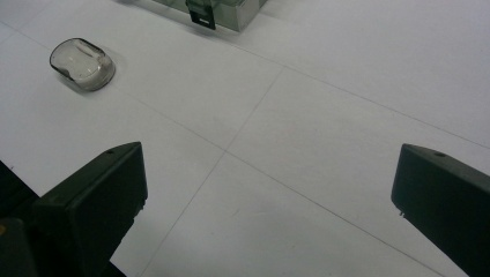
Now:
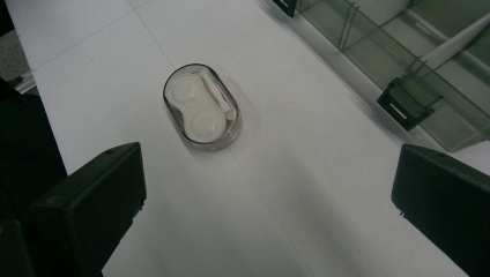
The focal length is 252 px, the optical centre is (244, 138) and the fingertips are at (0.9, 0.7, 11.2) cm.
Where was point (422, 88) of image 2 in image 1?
out of view
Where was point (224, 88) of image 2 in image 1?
[93, 46]
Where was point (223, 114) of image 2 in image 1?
[96, 60]
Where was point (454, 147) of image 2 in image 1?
[238, 27]
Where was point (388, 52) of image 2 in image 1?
out of view
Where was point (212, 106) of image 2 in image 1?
[87, 59]
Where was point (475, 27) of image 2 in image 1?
out of view
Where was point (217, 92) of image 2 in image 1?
[89, 50]
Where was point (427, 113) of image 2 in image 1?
[208, 9]
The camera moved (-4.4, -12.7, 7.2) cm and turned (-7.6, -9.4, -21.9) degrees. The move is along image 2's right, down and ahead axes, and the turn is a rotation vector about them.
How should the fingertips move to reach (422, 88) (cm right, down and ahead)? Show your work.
Match in image 1: out of view, so can't triangulate
Estimated depth ≈ 12.8 cm
Right of the camera = (x − centre x) × depth / focal length = (422 − 244) × 12.8 / 252 = 9.0 cm
Down from the camera = (y − centre y) × depth / focal length = (88 − 138) × 12.8 / 252 = -2.5 cm
Offset = (right, down, depth) − fingertips = (9.0, -2.5, 12.8) − (0.9, 0.7, 11.2) = (8.1, -3.2, 1.6) cm
If I closed now, would that point be between the fingertips? no
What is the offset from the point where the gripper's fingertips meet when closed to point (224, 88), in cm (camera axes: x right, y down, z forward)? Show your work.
Match in image 1: (93, 46)
Lens distortion: small
With the camera's turn undone = (93, 46) rotated by (7.6, 9.4, 21.9) degrees = (185, -29)
Disparity in y = -29 − 88 = -117 px
Pixels from centre = -29 − 138 = -167 px
Depth = (focal length × move down − pixels from centre × move ahead) / disparity = (252 × (-12.7) − (-167) × 7.2) / (-117) = (-3200.4 − (-1202.4)) / (-117) = -1998 / (-117) = 17.1 cm
Right of the camera = (x − centre x) × depth / focal length = (224 − 244) × 17.1 / 252 = -1.4 cm
Down from the camera = (y − centre y) × depth / focal length = (88 − 138) × 17.1 / 252 = -3.4 cm
Offset = (right, down, depth) − fingertips = (-1.4, -3.4, 17.1) − (0.9, 0.7, 11.2) = (-2.3, -4.1, 5.9) cm
If I closed now, would that point be between the fingertips? no
